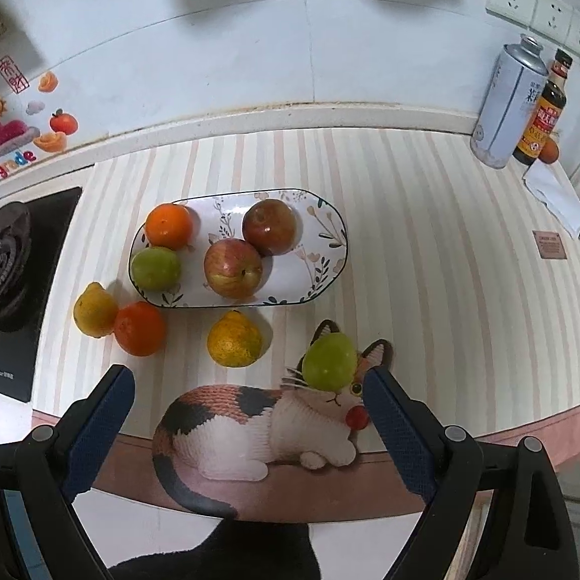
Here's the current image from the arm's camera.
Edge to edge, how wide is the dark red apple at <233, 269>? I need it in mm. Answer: 62
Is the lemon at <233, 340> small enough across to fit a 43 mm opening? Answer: no
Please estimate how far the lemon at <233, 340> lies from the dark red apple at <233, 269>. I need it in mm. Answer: 71
